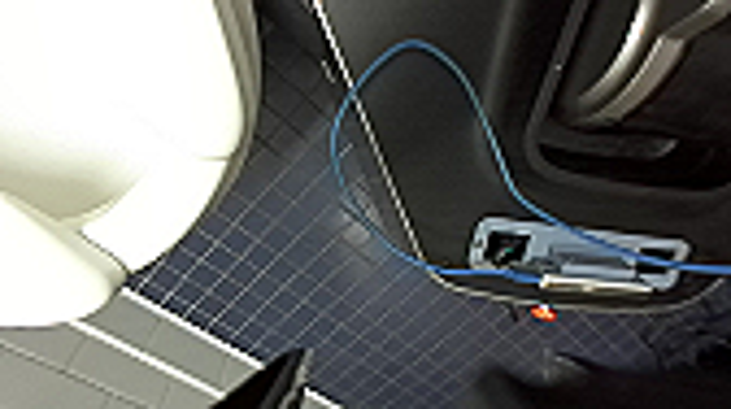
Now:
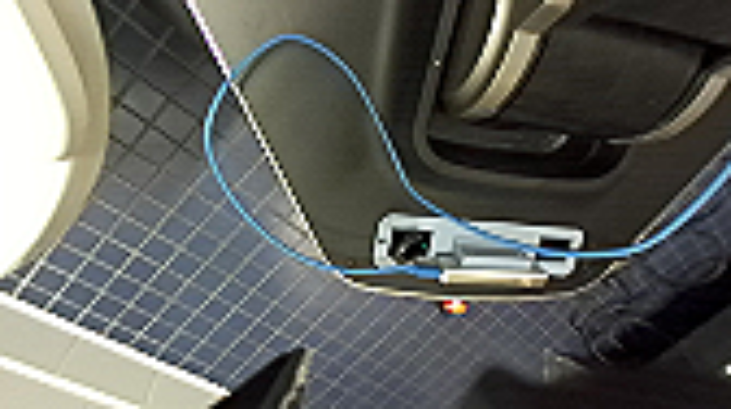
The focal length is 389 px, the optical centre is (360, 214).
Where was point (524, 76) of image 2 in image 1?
[659, 84]
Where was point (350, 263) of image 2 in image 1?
[445, 263]
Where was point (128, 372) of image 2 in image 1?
[203, 353]
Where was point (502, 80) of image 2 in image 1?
[636, 88]
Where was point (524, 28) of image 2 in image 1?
[671, 33]
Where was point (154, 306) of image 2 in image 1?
[228, 294]
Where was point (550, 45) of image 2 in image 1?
[693, 53]
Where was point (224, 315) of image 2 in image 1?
[293, 306]
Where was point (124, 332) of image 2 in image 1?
[198, 315]
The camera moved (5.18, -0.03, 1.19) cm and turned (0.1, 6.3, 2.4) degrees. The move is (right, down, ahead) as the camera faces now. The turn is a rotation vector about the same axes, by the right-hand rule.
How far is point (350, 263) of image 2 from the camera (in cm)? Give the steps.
Match in image 1: (445, 263)
Lens distortion: small
Corrected for the turn = (445, 263) rotated by (-0.1, -6.3, -2.4) degrees = (403, 260)
Parallax in x = 403 − 350 = 53 px
Pixels from centre = 403 − 360 = 43 px
Depth = (focal length × move right − pixels from centre × move ahead) ÷ parallax = (389 × 5.18 − 43 × 1.19) ÷ 53 = (2015.02 − 51.17) ÷ 53 = 1963.85 ÷ 53 = 37.1 cm
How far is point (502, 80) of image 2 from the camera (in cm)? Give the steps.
Match in image 1: (636, 88)
Lens distortion: small
Corrected for the turn = (636, 88) rotated by (-0.1, -6.3, -2.4) degrees = (571, 87)
Parallax in x = 571 − 502 = 69 px
Pixels from centre = 571 − 360 = 211 px
Depth = (focal length × move right − pixels from centre × move ahead) ÷ parallax = (389 × 5.18 − 211 × 1.19) ÷ 69 = (2015.02 − 251.09) ÷ 69 = 1763.93 ÷ 69 = 25.6 cm
